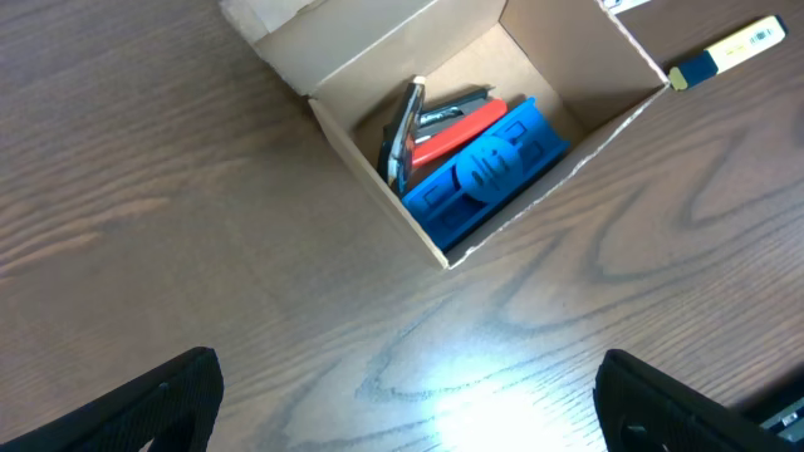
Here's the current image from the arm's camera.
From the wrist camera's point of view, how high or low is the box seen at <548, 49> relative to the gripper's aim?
Offset is 5.7 cm up.
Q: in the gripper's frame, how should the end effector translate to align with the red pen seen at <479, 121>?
Translate 6.0 cm to the right and 0.4 cm up.
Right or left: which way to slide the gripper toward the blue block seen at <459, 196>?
I'm going with right.
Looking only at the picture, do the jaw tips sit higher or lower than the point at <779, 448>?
In the picture, the jaw tips appear higher than the point at <779, 448>.
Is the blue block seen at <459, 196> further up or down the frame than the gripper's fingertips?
In the frame, the blue block seen at <459, 196> appears further up.
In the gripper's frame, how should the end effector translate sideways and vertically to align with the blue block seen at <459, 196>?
To center the blue block seen at <459, 196> on the tool axis, the gripper moves 4.3 cm to the right and 4.8 cm down.
